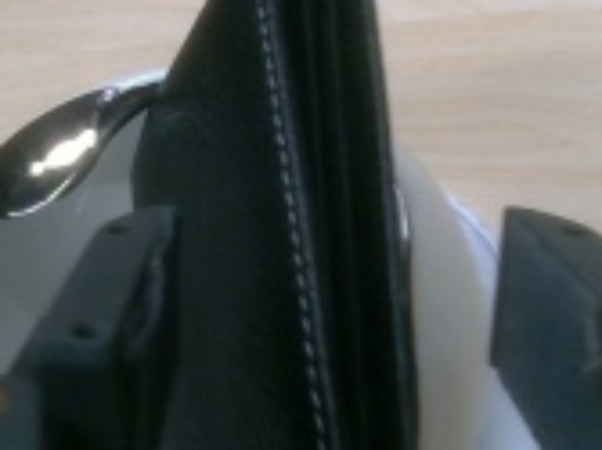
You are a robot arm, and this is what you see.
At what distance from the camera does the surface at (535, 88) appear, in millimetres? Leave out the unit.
263
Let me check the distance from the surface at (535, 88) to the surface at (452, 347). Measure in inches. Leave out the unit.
5.4
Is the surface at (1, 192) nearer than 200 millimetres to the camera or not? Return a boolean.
True
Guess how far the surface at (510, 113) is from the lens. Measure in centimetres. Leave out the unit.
26.3
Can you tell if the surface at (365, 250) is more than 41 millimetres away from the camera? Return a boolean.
True
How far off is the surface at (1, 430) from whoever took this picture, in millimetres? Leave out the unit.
63
